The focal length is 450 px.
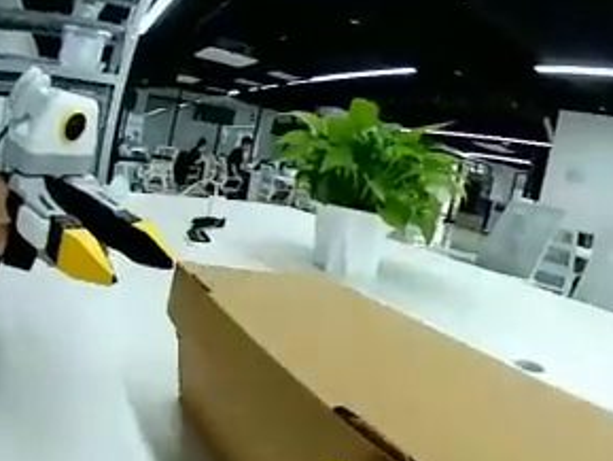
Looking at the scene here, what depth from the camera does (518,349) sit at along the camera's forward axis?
0.552 metres

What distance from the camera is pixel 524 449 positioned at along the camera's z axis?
0.415 ft

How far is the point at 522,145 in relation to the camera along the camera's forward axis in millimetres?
4753

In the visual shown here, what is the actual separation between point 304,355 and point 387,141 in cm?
66.7

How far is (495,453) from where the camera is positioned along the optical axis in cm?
12.4

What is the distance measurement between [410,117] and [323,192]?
4.811 m

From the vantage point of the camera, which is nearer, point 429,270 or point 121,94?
point 429,270

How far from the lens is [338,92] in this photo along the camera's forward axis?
17.978ft

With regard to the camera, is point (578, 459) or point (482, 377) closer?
point (578, 459)

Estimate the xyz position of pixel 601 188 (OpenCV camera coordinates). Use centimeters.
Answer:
(358.2, -60.7, 464.6)

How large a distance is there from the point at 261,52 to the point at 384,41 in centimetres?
163.4

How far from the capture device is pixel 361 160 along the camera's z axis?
80.1 centimetres

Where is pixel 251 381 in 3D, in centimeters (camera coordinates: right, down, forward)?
(-2.9, 7.0, 20.7)

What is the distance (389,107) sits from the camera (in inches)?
212.79

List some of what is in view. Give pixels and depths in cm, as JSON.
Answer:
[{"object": "plant", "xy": [359, 192], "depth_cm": 81.3}, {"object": "box", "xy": [376, 438], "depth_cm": 13.0}]

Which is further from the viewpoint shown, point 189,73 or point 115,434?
point 189,73

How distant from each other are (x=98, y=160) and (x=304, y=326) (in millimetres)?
2196

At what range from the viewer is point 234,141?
571.4 cm
